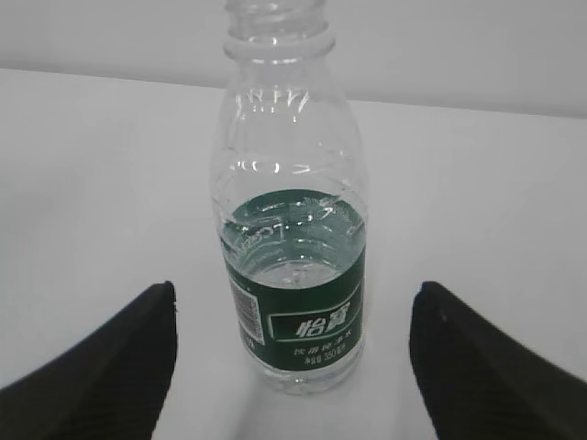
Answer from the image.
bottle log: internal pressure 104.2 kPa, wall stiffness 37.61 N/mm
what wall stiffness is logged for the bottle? 37.61 N/mm
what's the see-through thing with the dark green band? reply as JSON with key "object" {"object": "plastic bottle"}
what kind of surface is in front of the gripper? Plain white, flat surface
Depth estimate for the spot at (26, 149), please. Answer in centimetres. Round it. Just the number. 41
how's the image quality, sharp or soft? A bit soft and low-res
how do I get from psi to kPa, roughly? Multiply the psi value by about 6.895 to get kPa.
